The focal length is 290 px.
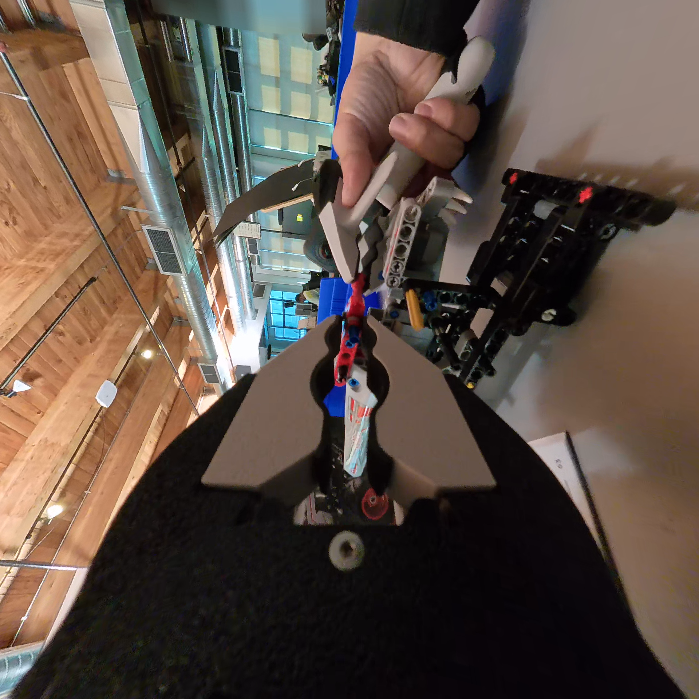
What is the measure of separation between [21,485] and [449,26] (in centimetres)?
406.4

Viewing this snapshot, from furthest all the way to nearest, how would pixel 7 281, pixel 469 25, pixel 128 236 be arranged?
1. pixel 128 236
2. pixel 7 281
3. pixel 469 25

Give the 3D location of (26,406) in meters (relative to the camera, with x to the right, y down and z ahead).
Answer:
(-3.057, 0.539, 2.772)

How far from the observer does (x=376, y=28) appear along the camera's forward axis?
179mm

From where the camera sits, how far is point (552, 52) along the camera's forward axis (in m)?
0.146

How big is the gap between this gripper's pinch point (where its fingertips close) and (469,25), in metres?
0.283

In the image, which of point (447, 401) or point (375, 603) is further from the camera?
point (447, 401)

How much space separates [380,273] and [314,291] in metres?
4.710

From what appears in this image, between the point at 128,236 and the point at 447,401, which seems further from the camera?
the point at 128,236

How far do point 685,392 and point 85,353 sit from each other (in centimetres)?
464.0

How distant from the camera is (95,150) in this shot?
3.301 metres

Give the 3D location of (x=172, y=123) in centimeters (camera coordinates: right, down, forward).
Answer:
(-261.1, -332.4, 431.5)

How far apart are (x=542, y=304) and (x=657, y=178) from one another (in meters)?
0.049

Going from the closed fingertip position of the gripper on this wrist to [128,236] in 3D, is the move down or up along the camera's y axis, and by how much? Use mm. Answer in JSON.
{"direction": "up", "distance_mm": 1521}

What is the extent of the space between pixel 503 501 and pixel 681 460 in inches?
2.57

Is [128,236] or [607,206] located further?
[128,236]

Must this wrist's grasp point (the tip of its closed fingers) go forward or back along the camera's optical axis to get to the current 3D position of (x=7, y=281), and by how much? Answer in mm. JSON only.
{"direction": "forward", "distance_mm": 2217}

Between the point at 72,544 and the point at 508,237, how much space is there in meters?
5.102

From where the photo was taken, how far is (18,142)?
247.0 cm

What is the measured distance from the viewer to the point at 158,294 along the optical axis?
422.5 centimetres

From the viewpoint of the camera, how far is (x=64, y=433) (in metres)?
2.908

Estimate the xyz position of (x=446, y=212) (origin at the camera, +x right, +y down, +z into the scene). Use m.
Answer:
(0.048, -0.068, 0.144)

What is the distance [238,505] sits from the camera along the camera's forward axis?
0.060 m

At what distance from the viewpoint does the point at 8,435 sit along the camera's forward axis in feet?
8.638

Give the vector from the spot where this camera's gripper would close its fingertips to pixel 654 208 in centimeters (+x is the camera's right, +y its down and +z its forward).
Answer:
(8.8, -2.6, -6.8)

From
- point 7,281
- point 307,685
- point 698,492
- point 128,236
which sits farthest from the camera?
point 128,236

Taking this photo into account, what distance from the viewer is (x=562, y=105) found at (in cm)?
13.7
